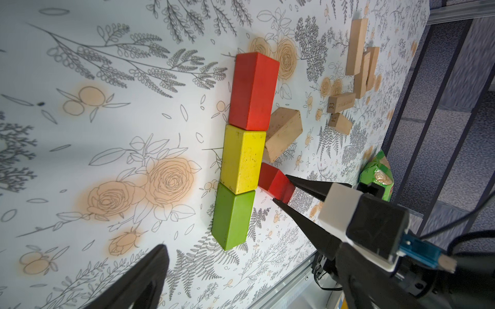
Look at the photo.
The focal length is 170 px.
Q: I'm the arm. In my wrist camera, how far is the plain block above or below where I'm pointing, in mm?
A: 19 mm up
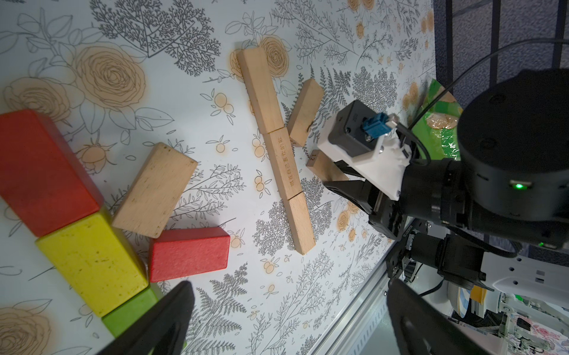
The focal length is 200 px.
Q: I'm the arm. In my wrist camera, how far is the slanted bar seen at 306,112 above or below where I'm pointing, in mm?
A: 44 mm up
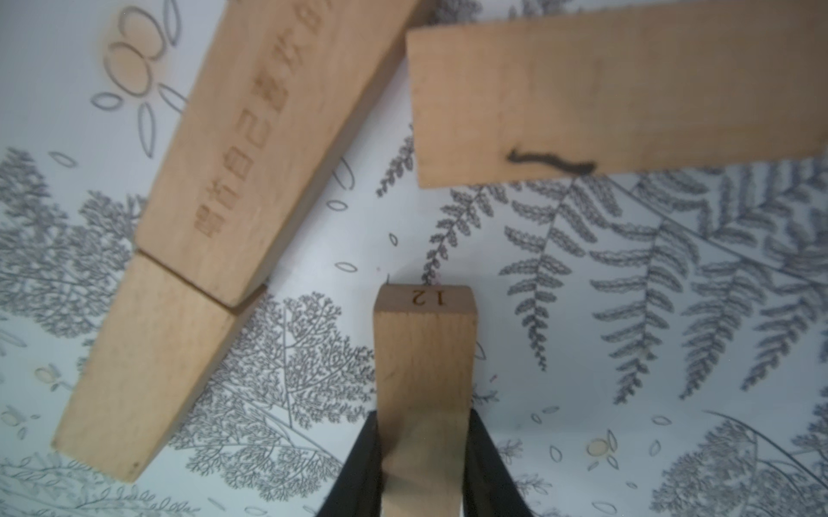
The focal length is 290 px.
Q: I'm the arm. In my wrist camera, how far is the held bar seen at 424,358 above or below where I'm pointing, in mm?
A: 36 mm up
